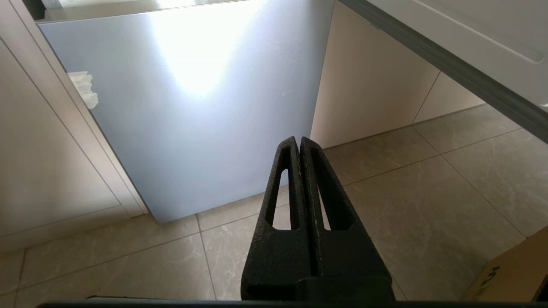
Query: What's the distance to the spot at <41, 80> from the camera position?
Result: Around 24.4 inches
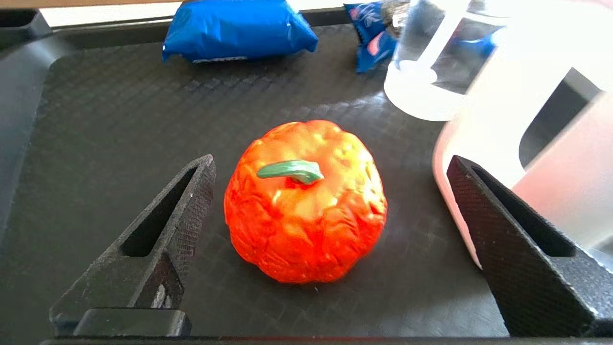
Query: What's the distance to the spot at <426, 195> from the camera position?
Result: Around 7.6 inches
